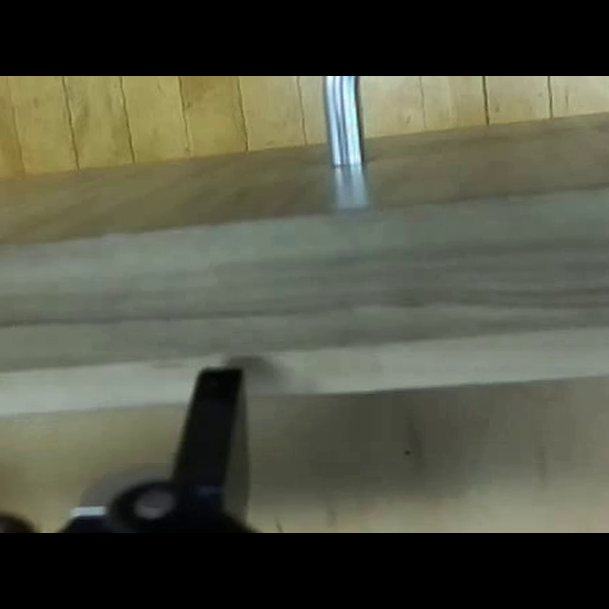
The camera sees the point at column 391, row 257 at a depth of 14.5 centimetres.
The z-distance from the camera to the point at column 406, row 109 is 88.9 centimetres.
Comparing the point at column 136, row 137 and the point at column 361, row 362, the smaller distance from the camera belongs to the point at column 361, row 362.
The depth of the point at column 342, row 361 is 15.1 centimetres.
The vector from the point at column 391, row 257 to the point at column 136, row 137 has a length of 82.6 centimetres.
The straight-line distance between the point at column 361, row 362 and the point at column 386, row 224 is 2.2 centimetres.
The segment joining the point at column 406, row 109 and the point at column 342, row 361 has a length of 76.5 centimetres.
